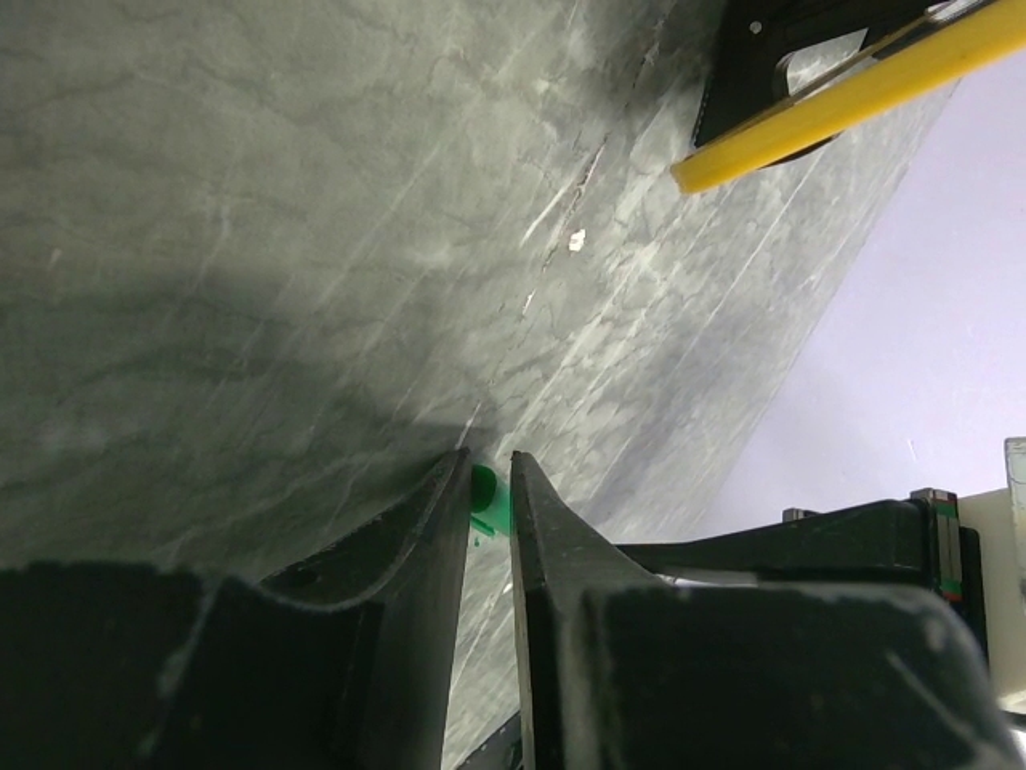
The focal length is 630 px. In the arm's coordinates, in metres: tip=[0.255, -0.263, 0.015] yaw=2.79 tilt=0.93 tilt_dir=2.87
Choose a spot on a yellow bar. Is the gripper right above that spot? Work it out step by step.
Yellow bar: pixel (991, 32)
Spot straight below the gripper: (465, 450)
Gap right in the picture: about 0.026 m
Gap up in the picture: about 0.097 m
Picture right, in the arm's axes = (cos(yaw), sin(yaw)) = (cos(2.79), sin(2.79)) = (-0.939, 0.344)
Picture up, in the arm's axes = (-sin(yaw), cos(yaw)) = (-0.344, -0.939)
Move = gap right * picture right + gap up * picture up = 0.026 * (-0.939, 0.344) + 0.097 * (-0.344, -0.939) = (-0.058, -0.082) m
New position = tip + move = (0.255, -0.263) + (-0.058, -0.082) = (0.197, -0.345) m
Length of the move = sqrt((-0.058)^2 + (-0.082)^2) = 0.100 m
Lined up (within 0.02 m)? 0.100 >= 0.02, so no
